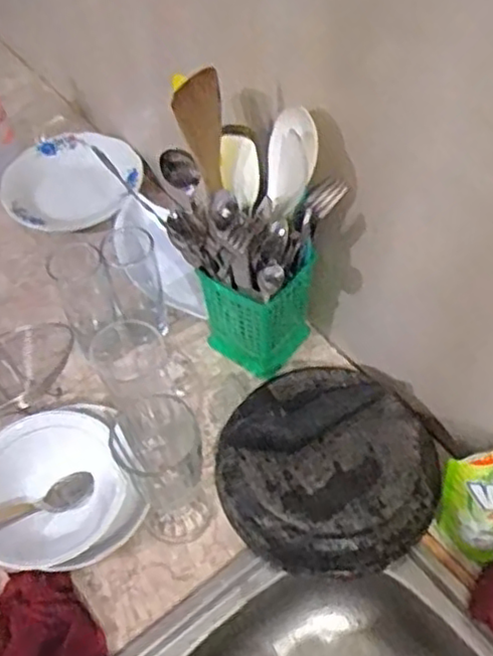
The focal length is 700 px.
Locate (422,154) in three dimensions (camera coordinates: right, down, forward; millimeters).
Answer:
(176, -175, 707)

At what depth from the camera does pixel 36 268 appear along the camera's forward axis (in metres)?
1.00

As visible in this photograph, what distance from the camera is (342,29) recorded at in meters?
0.66

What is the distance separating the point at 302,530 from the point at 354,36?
47.3 centimetres

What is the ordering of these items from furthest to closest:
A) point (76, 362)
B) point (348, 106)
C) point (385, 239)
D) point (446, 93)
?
point (76, 362), point (385, 239), point (348, 106), point (446, 93)

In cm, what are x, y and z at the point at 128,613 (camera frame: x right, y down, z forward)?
(-11.8, 28.4, 70.0)

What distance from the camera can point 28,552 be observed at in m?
0.69

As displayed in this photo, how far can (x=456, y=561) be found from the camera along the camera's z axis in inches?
28.15

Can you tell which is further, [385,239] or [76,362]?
[76,362]

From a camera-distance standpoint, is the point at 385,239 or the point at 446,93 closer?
the point at 446,93

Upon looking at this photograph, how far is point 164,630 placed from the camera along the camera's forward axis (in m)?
0.69

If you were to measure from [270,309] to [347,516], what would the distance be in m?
0.23

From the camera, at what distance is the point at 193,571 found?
727 mm

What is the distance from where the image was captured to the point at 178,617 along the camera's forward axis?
69.9 centimetres

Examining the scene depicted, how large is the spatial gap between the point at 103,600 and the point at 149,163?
634mm

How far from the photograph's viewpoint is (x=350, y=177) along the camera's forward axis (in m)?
0.68

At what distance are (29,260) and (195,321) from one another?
0.28 metres

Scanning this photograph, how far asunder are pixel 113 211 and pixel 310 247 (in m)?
0.37

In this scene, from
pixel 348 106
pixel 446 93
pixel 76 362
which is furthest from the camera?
pixel 76 362

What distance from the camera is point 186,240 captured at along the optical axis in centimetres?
74.4

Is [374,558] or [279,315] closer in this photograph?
[374,558]

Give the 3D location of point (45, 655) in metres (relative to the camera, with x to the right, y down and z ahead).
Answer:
(-0.190, 0.309, 0.662)

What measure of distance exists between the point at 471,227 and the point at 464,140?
9.1 centimetres
